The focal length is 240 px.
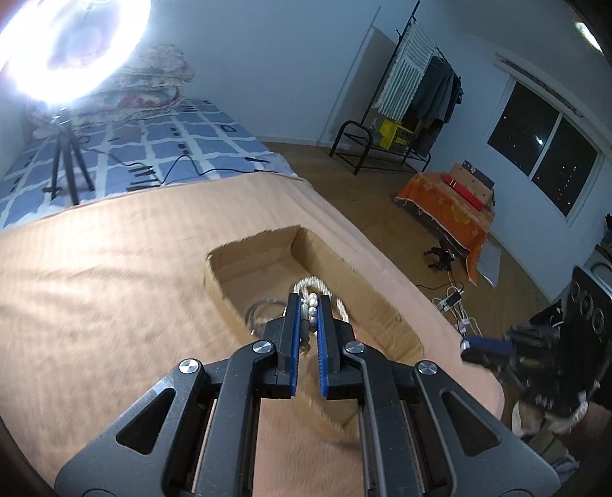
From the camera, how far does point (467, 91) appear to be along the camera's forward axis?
7.103 feet

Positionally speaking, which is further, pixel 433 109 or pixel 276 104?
pixel 433 109

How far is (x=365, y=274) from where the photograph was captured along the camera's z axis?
1.422 feet

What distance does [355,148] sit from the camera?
2.360 m

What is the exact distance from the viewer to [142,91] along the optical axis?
24.08 inches

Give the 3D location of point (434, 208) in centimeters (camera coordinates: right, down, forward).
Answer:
(90.8, -23.8, 149.7)

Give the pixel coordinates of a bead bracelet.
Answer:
(311, 311)

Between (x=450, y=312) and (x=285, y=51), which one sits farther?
(x=285, y=51)

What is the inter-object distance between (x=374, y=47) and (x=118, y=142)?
7.190ft

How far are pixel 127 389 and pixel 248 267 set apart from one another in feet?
0.769

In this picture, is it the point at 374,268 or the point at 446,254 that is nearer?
the point at 374,268

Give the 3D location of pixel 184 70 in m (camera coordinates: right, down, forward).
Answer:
(-0.470, -0.660, 0.644)

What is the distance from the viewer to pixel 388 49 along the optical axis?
1.646 meters

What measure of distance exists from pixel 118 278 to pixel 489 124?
3705 millimetres

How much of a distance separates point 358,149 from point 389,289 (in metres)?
2.281

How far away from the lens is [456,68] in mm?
2082

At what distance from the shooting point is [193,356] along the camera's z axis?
0.220 metres

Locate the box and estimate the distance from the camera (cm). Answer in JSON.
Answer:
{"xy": [251, 257], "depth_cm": 33.0}

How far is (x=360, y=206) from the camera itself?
1.458m
